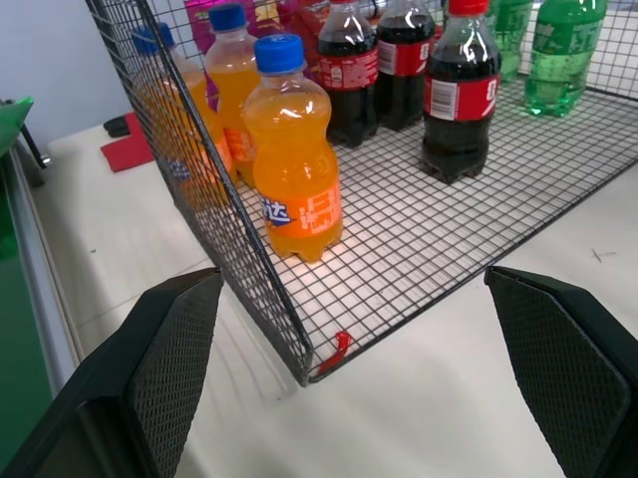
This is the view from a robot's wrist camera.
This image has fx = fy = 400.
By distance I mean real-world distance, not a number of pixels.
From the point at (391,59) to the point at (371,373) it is 31.1 centimeters.
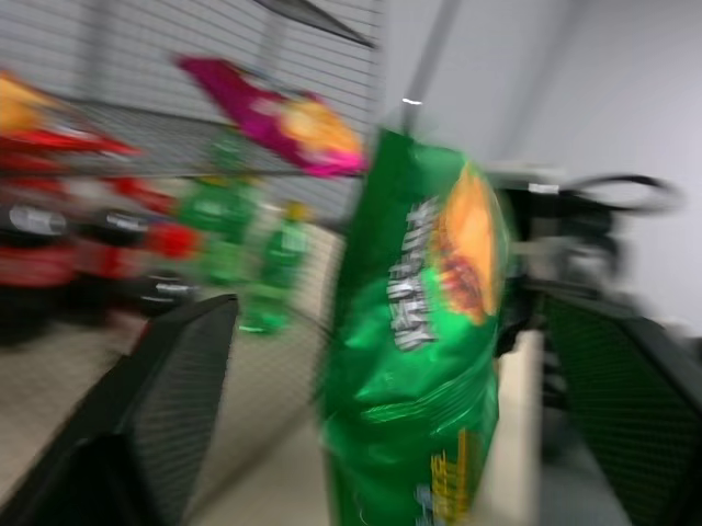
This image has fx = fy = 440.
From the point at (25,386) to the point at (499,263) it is 35.5 centimeters.
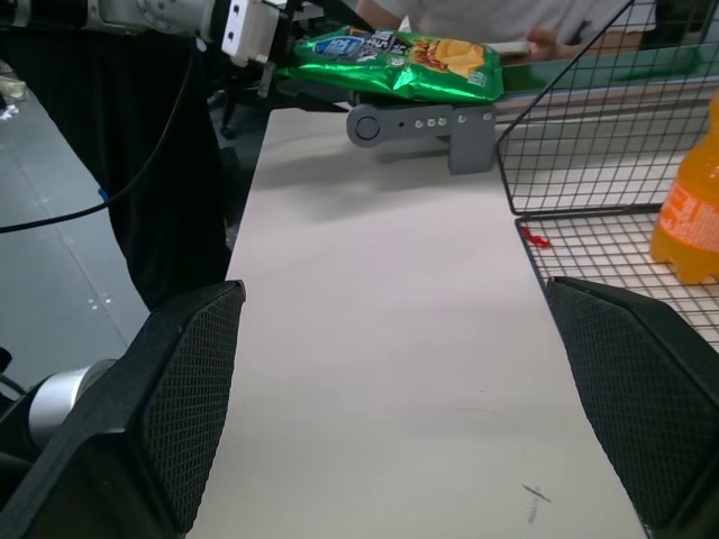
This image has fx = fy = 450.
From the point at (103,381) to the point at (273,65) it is 37.0 centimeters.
